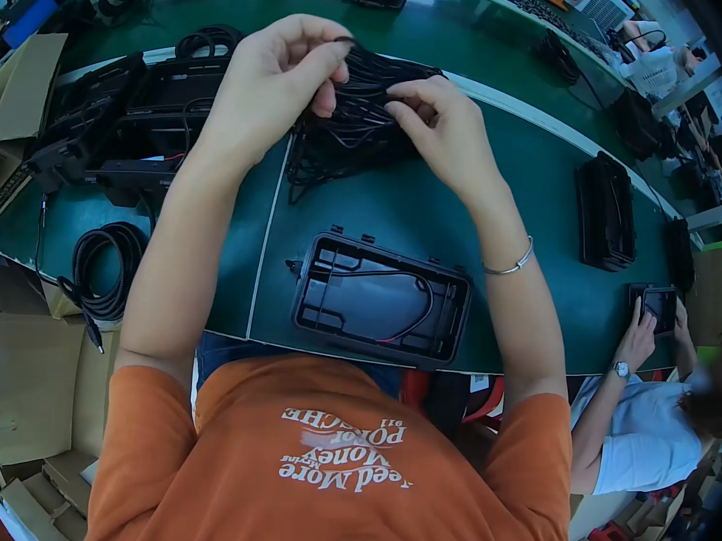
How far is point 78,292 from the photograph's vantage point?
10.31 inches

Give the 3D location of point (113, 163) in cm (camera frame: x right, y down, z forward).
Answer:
(-25.9, -11.6, 21.7)

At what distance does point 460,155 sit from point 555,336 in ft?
0.663

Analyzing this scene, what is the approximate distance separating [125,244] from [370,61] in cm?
39.9

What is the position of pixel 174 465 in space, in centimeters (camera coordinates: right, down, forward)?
(-13.2, 14.5, 14.8)

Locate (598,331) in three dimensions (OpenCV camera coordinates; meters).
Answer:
(0.420, 0.105, 0.385)

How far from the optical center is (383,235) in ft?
1.178

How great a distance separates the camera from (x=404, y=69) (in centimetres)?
32.3

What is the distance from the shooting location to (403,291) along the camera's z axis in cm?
32.1

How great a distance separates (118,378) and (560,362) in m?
0.424

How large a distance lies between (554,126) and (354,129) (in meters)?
0.374

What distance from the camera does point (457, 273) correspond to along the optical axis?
0.985 feet

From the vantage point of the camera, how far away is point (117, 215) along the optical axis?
30.4 centimetres

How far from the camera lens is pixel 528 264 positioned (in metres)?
0.249

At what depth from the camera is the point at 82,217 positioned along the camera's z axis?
300 mm

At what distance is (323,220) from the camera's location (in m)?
0.348

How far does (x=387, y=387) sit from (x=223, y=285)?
34.6cm
